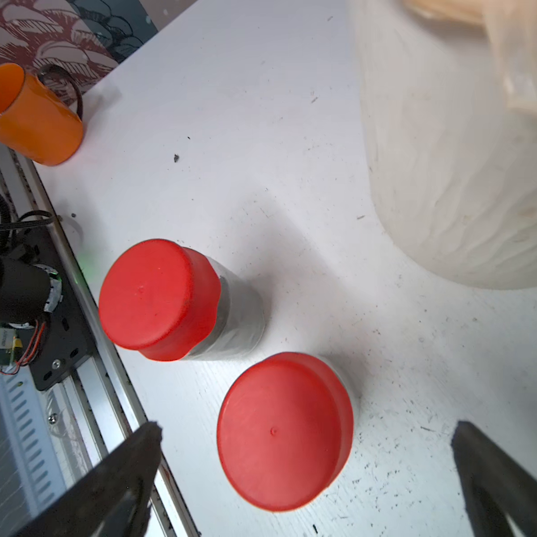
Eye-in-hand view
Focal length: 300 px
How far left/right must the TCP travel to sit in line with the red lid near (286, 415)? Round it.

Left 1 cm

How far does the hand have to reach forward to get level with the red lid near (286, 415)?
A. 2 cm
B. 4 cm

B

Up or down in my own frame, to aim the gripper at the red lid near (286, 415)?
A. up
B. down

B

